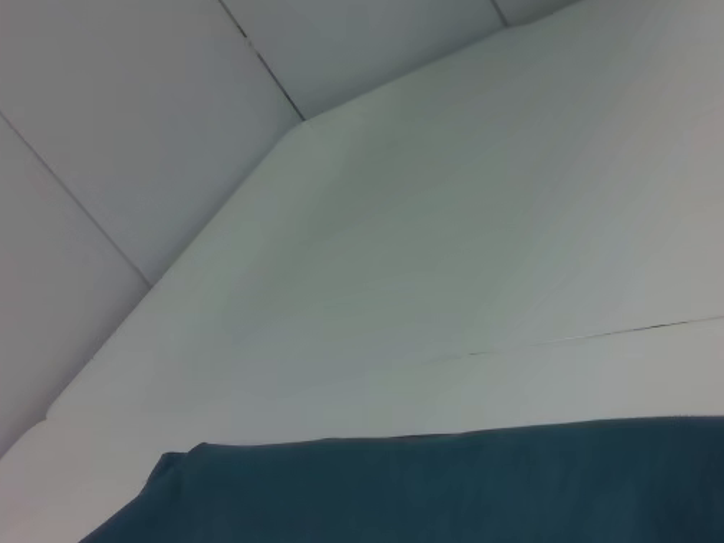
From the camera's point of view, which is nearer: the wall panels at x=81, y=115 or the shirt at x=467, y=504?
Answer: the shirt
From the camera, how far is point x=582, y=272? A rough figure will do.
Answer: around 53 cm
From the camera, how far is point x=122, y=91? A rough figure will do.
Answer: around 109 cm
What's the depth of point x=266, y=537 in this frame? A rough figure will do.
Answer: around 50 cm
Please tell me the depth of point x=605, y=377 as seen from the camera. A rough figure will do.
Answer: around 44 cm
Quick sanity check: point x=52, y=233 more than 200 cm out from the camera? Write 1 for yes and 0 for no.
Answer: 0
